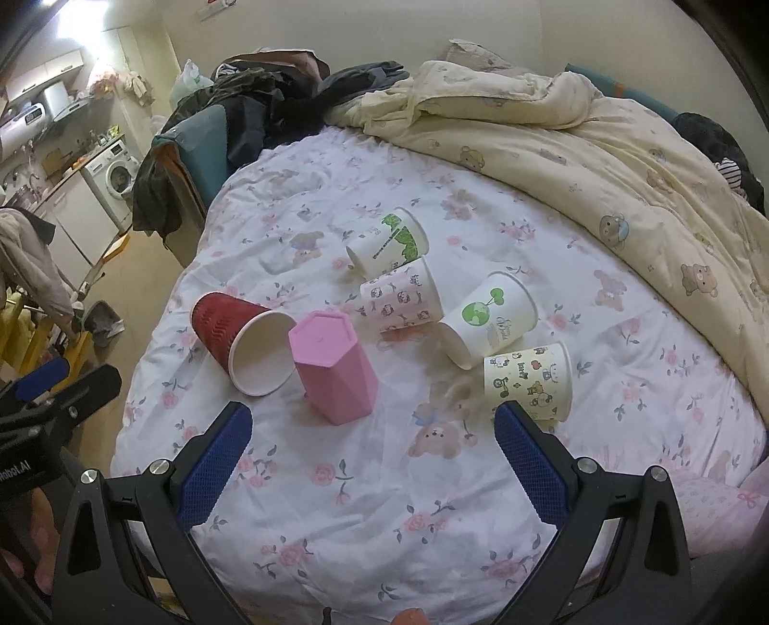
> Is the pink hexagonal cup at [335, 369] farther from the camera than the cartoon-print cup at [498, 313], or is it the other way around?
the cartoon-print cup
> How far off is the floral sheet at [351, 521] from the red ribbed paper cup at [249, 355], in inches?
7.4 in
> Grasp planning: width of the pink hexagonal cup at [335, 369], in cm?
5.2 cm
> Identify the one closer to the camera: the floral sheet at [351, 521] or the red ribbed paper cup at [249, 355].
the floral sheet
